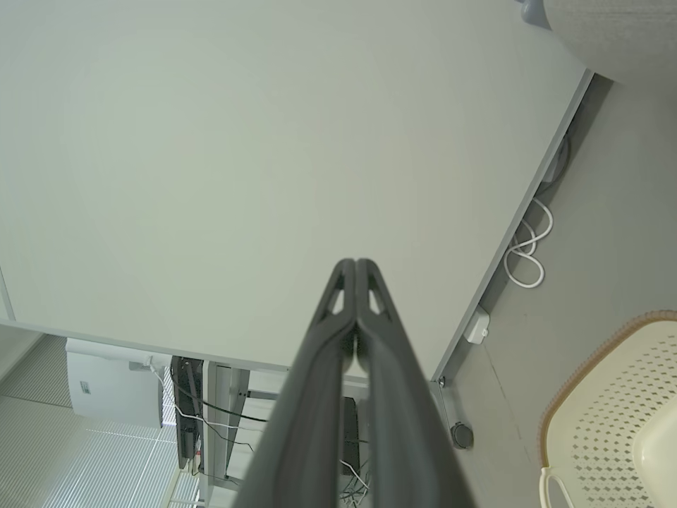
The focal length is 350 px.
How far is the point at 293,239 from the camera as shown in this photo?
790 millimetres

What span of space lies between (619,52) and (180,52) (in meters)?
0.638

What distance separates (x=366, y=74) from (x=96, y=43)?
469 mm

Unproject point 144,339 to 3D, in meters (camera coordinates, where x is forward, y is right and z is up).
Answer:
(0.945, -0.520, -0.229)

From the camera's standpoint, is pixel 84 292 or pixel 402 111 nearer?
pixel 402 111

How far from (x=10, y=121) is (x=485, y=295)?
114.8 centimetres

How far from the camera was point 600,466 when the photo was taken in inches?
17.17

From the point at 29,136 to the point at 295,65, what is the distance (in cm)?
53.2

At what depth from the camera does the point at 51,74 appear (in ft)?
2.010

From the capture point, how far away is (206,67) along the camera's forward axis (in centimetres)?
61.3

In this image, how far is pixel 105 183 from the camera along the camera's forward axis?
0.720m

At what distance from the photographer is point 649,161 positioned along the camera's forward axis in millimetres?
519

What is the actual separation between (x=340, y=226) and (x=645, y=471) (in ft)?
2.134

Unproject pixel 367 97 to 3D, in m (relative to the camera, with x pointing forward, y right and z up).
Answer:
(0.635, 0.053, 0.291)

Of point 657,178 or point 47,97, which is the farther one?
point 47,97

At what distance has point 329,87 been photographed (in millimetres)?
628

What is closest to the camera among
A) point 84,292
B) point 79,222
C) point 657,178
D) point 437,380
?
point 657,178

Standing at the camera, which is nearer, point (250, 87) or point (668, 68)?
point (668, 68)

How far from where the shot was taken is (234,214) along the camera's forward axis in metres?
0.758

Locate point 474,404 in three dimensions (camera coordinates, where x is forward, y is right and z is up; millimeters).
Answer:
(914, 373, -413)

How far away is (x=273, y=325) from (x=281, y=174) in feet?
1.352

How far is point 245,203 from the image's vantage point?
0.745m

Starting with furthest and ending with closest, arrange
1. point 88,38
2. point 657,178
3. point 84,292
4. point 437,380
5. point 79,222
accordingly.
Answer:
point 437,380
point 84,292
point 79,222
point 88,38
point 657,178
